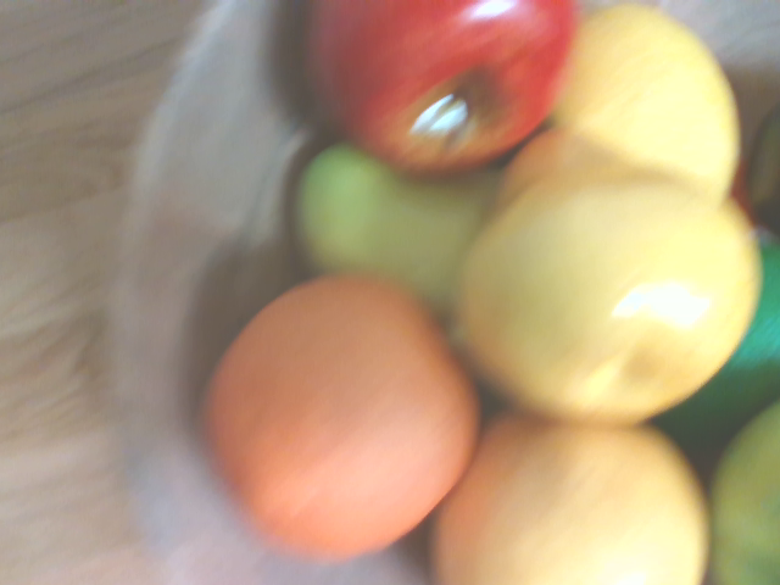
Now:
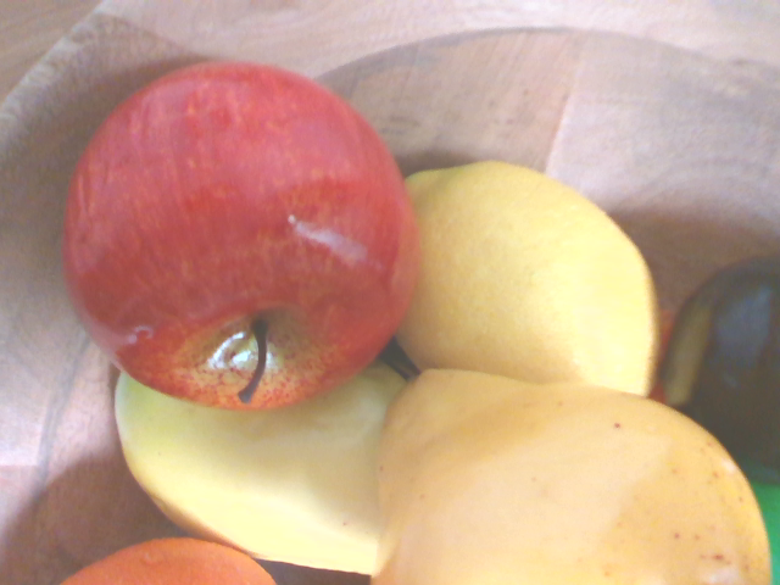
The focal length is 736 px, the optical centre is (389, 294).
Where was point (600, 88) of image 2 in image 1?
out of view
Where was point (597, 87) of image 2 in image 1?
out of view
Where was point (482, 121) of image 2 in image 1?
out of view
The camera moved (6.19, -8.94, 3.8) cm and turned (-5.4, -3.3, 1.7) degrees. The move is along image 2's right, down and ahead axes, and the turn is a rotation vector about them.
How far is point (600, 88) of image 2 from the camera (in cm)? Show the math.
In image 1: out of view, so can't triangulate
Estimated depth ≈ 20.3 cm
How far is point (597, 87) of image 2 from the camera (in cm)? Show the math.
In image 1: out of view, so can't triangulate
Estimated depth ≈ 20.2 cm
